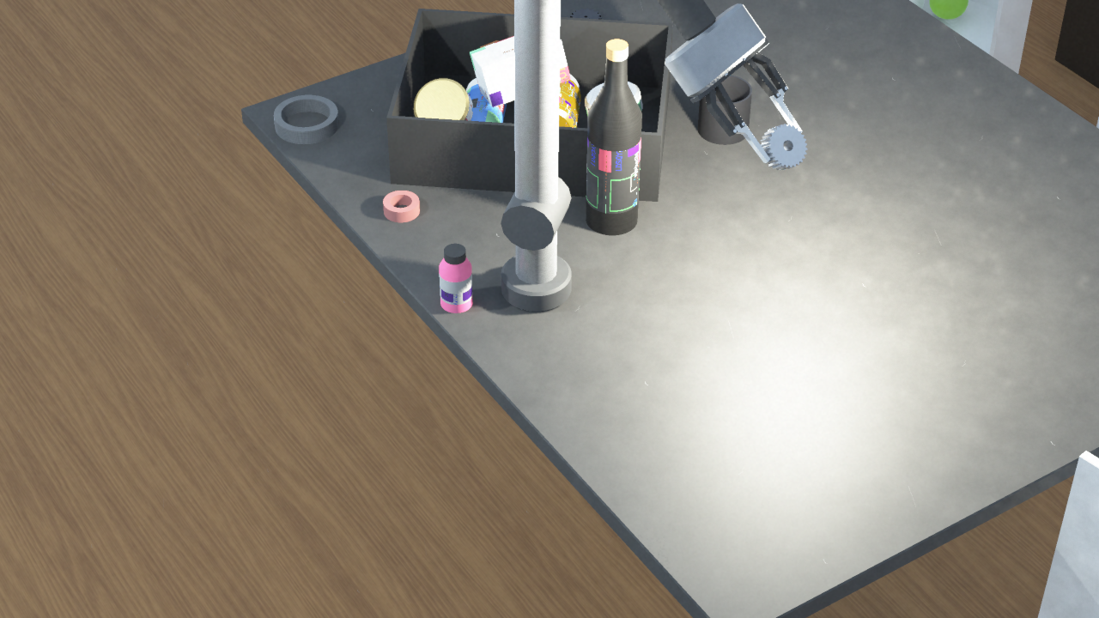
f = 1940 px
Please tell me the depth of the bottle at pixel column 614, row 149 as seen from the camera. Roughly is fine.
About 2.7 m.

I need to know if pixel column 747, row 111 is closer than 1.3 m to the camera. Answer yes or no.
No.

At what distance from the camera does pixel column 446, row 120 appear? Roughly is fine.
About 2.8 m.

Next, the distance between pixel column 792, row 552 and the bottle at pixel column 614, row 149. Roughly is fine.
About 0.7 m.

